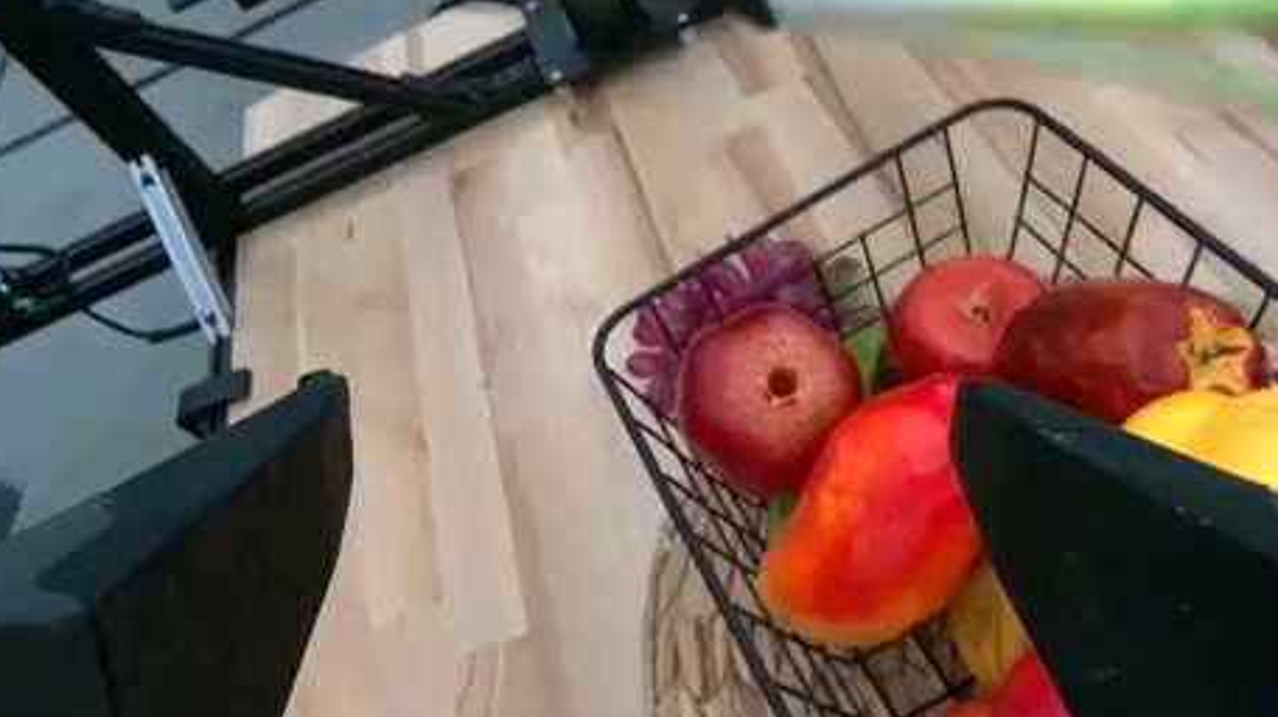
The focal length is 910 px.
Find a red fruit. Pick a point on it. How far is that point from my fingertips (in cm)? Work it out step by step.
Where the fingertips would meet: at (671, 408), depth ≈ 10.9 cm
Red fruit: at (772, 379), depth ≈ 37.0 cm
Forward = object depth - fingertip depth = 37.0 - 10.9 = 26.1 cm
Right of the fingertips ≈ 6.6 cm
Down from the fingertips ≈ 3.3 cm
Distance = √(forward² + right² + down²) = √(26.1² + 6.6² + 3.3²) = 27.1 cm
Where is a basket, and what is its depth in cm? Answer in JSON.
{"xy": [929, 222], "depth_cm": 53.5}
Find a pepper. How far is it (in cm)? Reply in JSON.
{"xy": [1276, 435], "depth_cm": 25.2}
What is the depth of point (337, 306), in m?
0.684
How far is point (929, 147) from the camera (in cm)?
57.2
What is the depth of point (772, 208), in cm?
58.8
